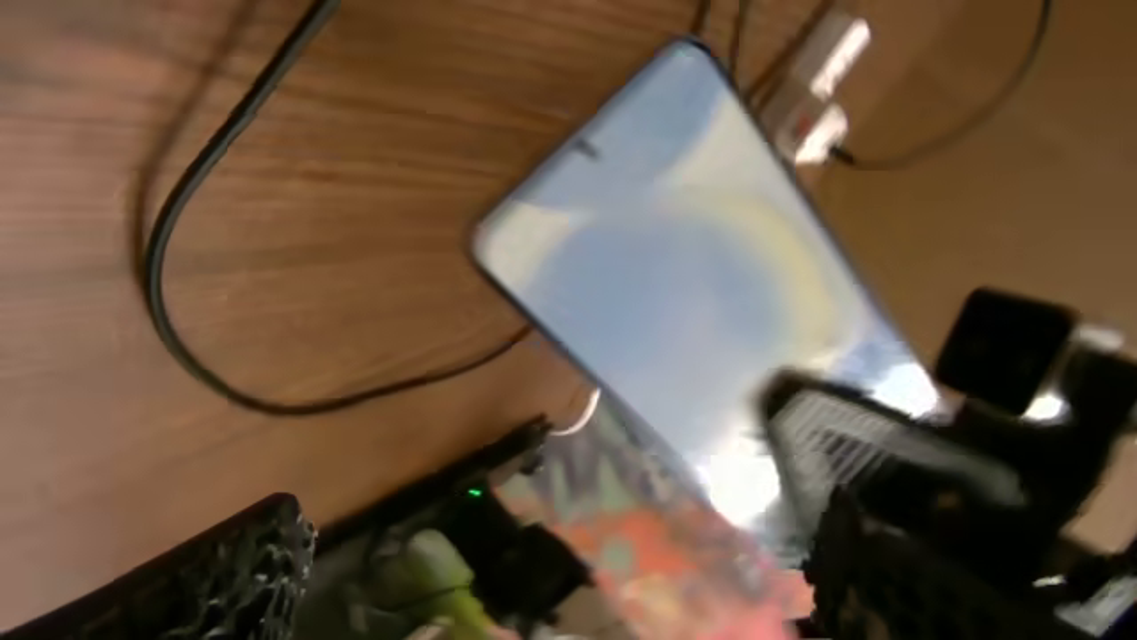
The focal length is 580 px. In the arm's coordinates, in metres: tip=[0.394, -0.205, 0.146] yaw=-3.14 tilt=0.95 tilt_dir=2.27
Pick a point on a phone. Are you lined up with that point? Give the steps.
Phone: at (658, 248)
Going straight down, the gripper lands at: (161, 38)
Gap right in the image ≈ 0.060 m
Gap up in the image ≈ -0.018 m
Image right, in the arm's axes = (cos(yaw), sin(yaw)) = (cos(-3.14), sin(-3.14)) = (-1.000, -0.002)
Image up, in the arm's axes = (-sin(yaw), cos(yaw)) = (0.002, -1.000)
Move = gap right · image right + gap up · image up = 0.060 · (-1.000, -0.002) + (-0.018) · (0.002, -1.000) = (-0.060, 0.018) m
Goal = tip + move = (0.394, -0.205) + (-0.060, 0.018) = (0.334, -0.187) m
Distance to move = √((-0.060)² + 0.018²) = 0.063 m
Lined up (within 0.02 m)? 0.063 ≥ 0.02, so no
